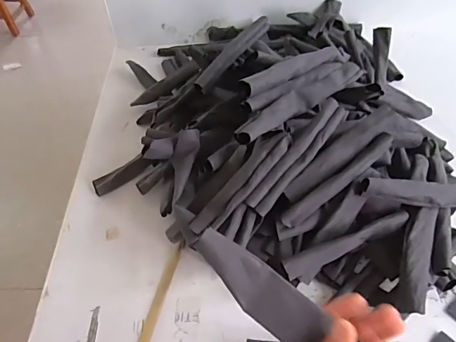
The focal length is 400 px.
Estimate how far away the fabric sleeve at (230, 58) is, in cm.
69.2
